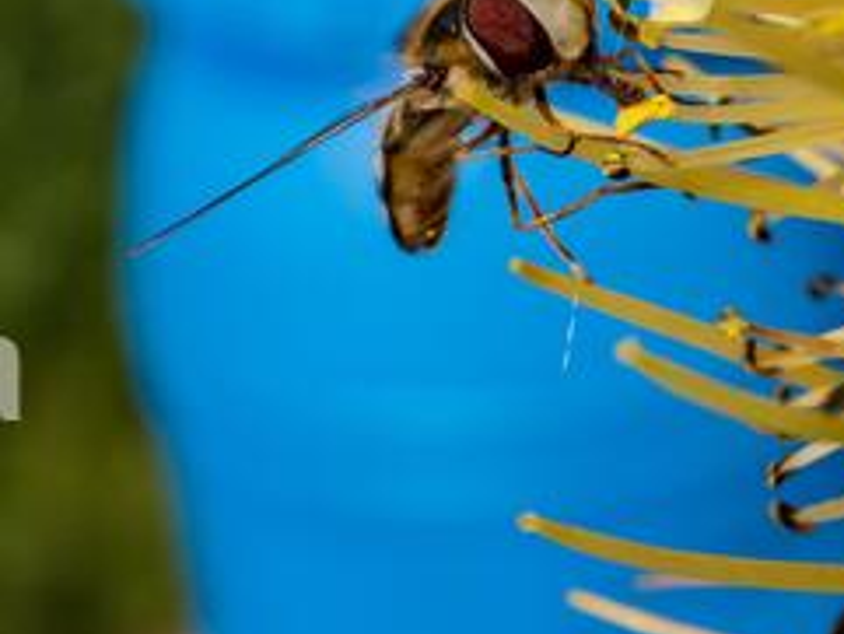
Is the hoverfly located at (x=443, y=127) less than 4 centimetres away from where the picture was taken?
No.

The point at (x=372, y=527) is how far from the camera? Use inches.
Approximately 5.0 inches.

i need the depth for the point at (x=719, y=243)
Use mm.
Approximately 121 millimetres.

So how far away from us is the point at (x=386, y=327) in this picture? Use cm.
Approximately 12.3 centimetres.

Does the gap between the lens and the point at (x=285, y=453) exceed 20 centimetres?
No.

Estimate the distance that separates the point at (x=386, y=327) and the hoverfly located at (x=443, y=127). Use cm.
Approximately 3.7 centimetres.

